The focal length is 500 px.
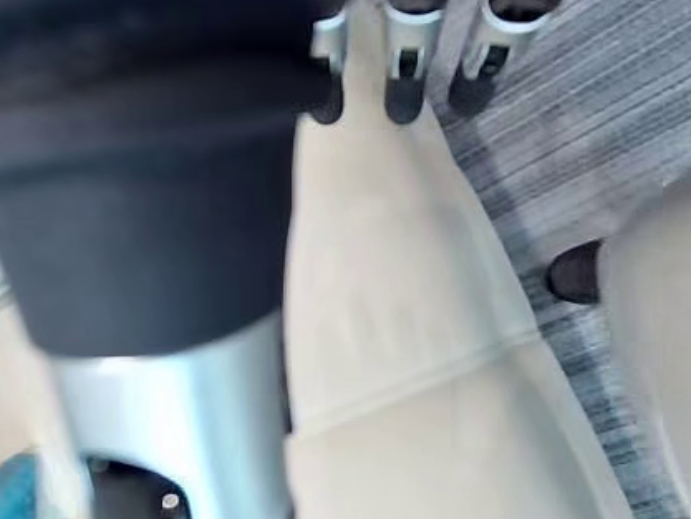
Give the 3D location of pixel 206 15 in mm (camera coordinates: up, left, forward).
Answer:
(24, 14, 47)

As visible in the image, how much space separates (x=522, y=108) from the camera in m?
0.585

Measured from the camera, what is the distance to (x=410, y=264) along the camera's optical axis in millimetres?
312

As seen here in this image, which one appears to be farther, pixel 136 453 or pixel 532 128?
pixel 532 128

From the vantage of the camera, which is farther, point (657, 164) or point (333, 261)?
point (657, 164)

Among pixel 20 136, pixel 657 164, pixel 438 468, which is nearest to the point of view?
pixel 20 136

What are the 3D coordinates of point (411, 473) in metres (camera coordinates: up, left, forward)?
(-0.115, -0.035, 0.279)

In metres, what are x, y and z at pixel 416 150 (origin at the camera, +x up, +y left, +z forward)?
(0.076, -0.049, 0.342)

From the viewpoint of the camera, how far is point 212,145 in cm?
5.1

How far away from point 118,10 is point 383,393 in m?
0.269

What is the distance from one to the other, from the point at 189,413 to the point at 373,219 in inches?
10.30

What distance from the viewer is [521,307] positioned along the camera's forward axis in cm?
34.2

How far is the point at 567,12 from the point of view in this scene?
56.1cm

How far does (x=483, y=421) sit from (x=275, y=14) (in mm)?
283

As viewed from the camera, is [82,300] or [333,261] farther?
[333,261]

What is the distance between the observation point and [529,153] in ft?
1.902

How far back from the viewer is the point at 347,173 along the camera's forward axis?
31.9cm

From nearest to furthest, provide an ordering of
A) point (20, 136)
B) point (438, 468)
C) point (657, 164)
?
point (20, 136) → point (438, 468) → point (657, 164)

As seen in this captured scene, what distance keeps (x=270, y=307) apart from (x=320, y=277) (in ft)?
0.775

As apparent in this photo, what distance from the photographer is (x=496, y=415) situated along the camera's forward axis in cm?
29.8

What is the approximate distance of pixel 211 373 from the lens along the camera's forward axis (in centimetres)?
5.9

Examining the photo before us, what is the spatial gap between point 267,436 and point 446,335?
253mm

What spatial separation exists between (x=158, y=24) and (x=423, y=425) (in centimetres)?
27.5
